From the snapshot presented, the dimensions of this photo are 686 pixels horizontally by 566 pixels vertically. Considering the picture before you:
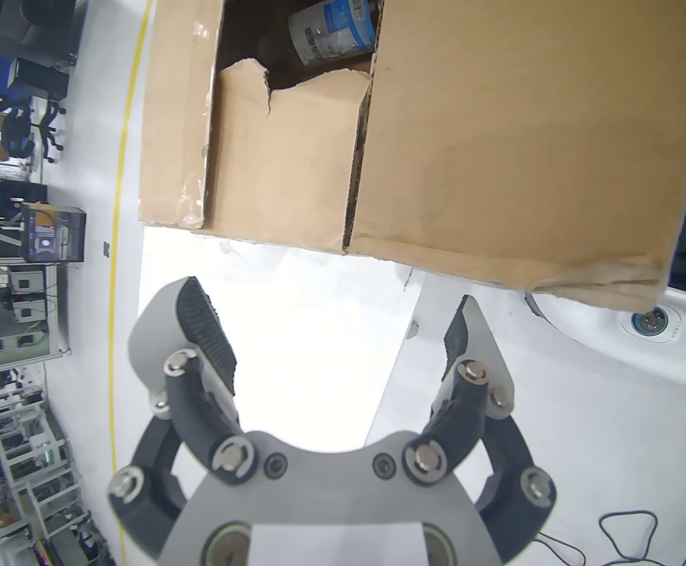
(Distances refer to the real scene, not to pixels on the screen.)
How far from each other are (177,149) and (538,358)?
0.920m

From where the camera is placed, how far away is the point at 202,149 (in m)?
0.190

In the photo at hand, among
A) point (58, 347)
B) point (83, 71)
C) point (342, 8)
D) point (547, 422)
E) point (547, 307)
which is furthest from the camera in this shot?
point (58, 347)

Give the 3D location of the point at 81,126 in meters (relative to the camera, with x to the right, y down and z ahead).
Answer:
(-2.290, -1.437, 2.107)

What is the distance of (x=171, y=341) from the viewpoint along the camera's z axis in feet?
0.275

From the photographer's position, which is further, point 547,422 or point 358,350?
point 547,422

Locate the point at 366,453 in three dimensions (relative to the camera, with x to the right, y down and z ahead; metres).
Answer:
(0.008, 0.041, 0.062)

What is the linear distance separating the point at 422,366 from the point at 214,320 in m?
0.822

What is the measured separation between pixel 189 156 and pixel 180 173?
0.019m

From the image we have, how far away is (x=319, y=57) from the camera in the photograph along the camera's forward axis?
27.8 cm

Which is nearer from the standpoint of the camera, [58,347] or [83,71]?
[83,71]

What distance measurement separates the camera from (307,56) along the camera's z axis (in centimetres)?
27.9

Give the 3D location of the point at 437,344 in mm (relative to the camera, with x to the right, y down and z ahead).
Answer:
(321, 185, 790)

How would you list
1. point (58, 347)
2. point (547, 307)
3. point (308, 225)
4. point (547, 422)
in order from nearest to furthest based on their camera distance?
point (308, 225) < point (547, 307) < point (547, 422) < point (58, 347)

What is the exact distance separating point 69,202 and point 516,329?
141.78 inches

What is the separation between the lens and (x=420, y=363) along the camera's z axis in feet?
2.682

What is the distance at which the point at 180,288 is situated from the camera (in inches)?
3.71

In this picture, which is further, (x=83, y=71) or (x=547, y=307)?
(x=83, y=71)

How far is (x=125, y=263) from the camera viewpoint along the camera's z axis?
1824mm

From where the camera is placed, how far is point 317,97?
0.478 feet

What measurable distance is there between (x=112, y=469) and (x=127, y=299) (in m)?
1.924

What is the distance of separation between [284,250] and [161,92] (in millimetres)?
216

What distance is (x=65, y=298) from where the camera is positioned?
253.1 centimetres
